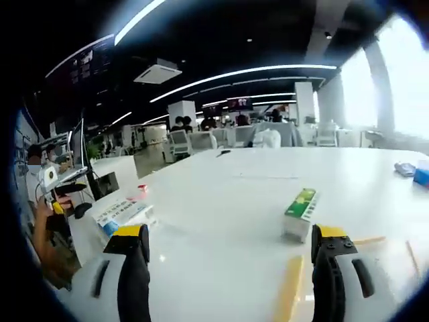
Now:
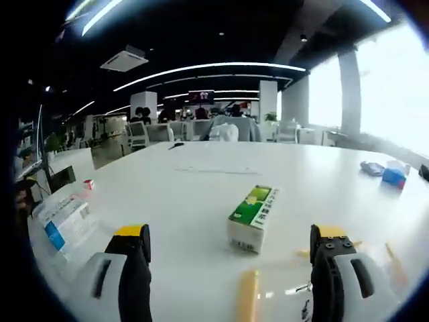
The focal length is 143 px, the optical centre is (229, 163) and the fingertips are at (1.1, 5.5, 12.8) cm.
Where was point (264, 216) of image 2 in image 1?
[311, 212]
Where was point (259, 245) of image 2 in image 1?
[305, 236]
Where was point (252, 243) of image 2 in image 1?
[300, 234]
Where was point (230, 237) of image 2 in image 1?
[284, 229]
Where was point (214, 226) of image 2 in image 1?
[267, 223]
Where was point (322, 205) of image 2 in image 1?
[356, 205]
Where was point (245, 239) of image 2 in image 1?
[296, 230]
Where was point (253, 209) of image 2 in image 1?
[302, 207]
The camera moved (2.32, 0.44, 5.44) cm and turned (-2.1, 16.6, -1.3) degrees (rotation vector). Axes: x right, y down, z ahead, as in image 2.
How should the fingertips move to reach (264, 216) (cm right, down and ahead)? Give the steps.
Same point in image 1: (311, 212)
Lens distortion: too large to triangulate
Depth by eye ~ 18.0 cm
Right of the camera ~ 4.7 cm
Down from the camera ~ 7.1 cm
Offset = (right, down, depth) - fingertips = (4.7, 7.1, 18.0) - (1.1, 5.5, 12.8) = (3.6, 1.6, 5.2) cm
Between the fingers? no
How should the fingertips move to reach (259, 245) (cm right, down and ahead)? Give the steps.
Same point in image 1: (305, 236)
Lens distortion: too large to triangulate
Depth by eye ~ 16.8 cm
Right of the camera ~ 4.0 cm
Down from the camera ~ 11.2 cm
Offset = (right, down, depth) - fingertips = (4.0, 11.2, 16.8) - (1.1, 5.5, 12.8) = (2.9, 5.7, 4.0) cm
Between the fingers? no
